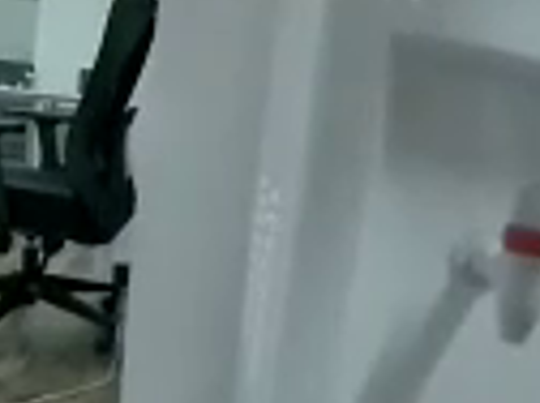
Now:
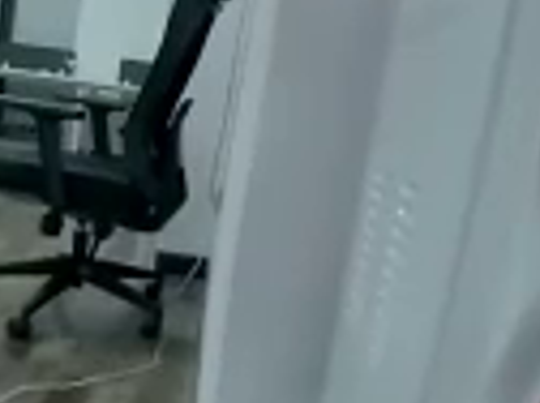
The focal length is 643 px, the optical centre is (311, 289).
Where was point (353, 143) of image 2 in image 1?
[248, 145]
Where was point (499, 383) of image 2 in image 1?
out of view
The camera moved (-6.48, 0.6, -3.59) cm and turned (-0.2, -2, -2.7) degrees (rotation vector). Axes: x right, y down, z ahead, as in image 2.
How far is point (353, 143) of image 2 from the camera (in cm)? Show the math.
Match in image 1: (248, 145)
Lens distortion: small
Without the rotation = (248, 145) rotated by (0.2, 2, 2.7) degrees = (277, 141)
Shift in x = 277 - 353 = -76 px
Pixels from centre = 277 - 311 = -34 px
Depth = (focal length * move right - pixels from centre * move ahead) / shift = (643 * (-6.48) - (-34) * (-3.59)) / (-76) = (-4166.64 - 122.06) / (-76) = -4288.7 / (-76) = 56.4 cm
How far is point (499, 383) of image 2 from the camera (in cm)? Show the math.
Match in image 1: out of view, so can't triangulate
Estimated depth ≈ 33.9 cm
